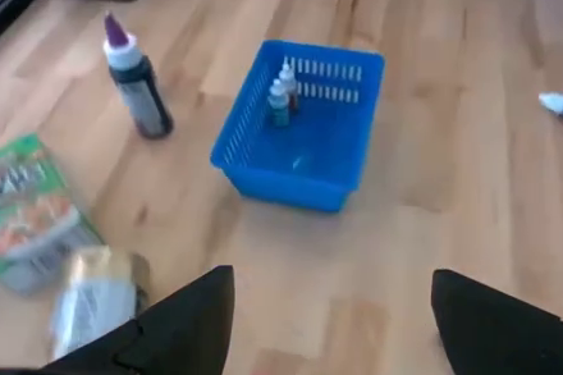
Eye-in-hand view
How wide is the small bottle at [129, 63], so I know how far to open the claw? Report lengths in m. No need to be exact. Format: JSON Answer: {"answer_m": 0.03}
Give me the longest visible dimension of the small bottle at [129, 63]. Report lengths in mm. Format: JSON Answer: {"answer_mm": 113}
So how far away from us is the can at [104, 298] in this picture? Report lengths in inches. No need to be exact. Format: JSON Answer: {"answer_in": 10}
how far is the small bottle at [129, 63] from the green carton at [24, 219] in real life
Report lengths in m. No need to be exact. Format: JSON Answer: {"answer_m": 0.15}
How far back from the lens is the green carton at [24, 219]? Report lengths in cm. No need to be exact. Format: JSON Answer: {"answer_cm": 31}
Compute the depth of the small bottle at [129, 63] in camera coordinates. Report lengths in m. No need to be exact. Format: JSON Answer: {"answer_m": 0.33}
